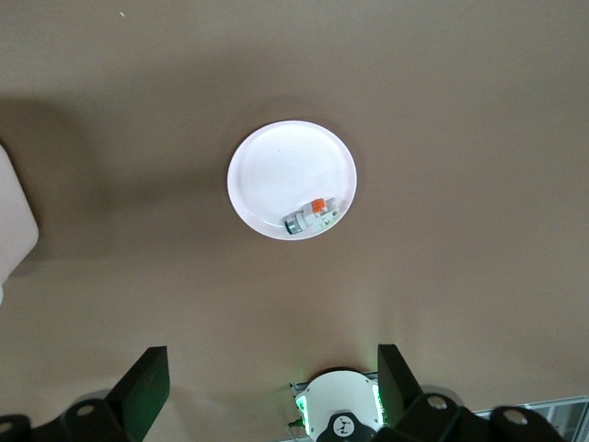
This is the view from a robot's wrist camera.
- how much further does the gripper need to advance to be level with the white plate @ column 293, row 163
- 360 mm.
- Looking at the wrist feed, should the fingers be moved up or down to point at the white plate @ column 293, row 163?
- Up.
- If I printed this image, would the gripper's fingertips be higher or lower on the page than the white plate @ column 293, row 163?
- Lower.
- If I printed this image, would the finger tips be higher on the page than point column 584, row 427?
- Yes.
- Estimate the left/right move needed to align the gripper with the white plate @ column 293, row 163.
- Right 9 mm.
